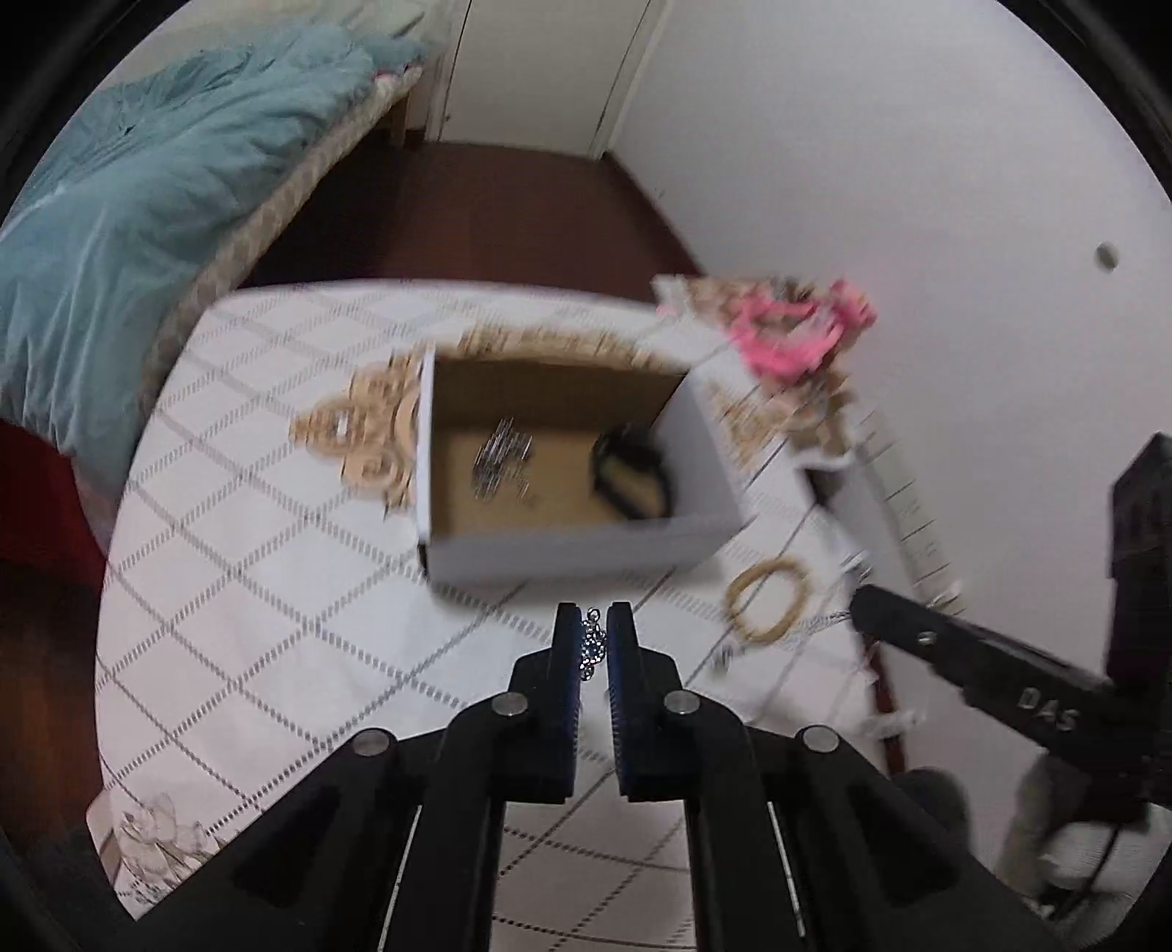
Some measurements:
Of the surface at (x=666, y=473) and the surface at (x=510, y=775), the surface at (x=666, y=473) is lower.
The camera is 25.3 cm above the table.
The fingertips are 12.8 cm off the table.
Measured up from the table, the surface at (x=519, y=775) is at 17.1 cm.
